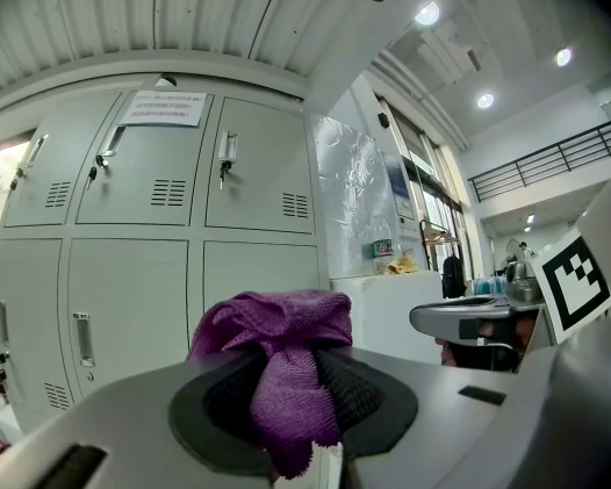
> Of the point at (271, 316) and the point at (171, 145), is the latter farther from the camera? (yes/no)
yes
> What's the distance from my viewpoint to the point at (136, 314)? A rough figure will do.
9 inches
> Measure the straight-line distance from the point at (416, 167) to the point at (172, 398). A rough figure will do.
143 inches
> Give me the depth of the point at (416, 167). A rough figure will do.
108 inches
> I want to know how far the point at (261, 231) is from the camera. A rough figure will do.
15 inches
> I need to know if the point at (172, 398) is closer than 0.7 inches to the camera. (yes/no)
no
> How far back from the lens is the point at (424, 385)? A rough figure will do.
2 inches
